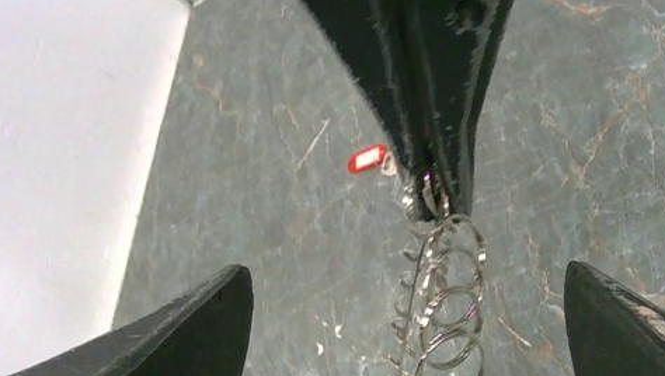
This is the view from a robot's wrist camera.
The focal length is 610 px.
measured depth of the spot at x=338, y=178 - 62.7cm
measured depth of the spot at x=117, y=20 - 95.5cm
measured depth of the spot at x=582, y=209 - 43.5cm
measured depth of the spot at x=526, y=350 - 42.0cm
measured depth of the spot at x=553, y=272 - 43.0cm
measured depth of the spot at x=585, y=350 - 12.3cm
